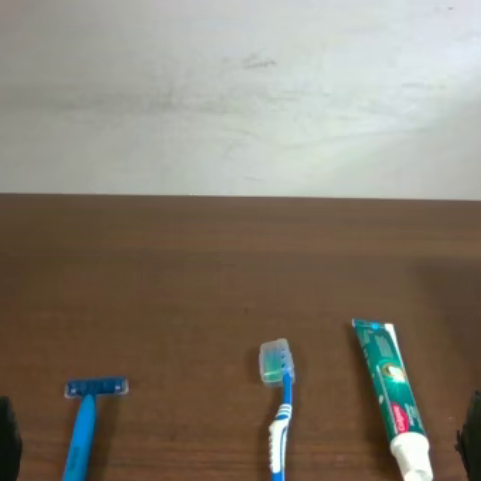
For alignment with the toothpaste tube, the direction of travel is right.
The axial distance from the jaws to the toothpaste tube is 12.0 cm.
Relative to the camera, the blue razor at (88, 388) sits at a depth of 32.5 cm.
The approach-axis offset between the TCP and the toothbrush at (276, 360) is 20.2 cm.
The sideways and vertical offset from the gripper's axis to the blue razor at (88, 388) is 11.1 cm to the left and 15.5 cm down.
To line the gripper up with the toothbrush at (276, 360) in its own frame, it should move 2.3 cm to the right and 14.7 cm down.
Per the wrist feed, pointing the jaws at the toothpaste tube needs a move down.
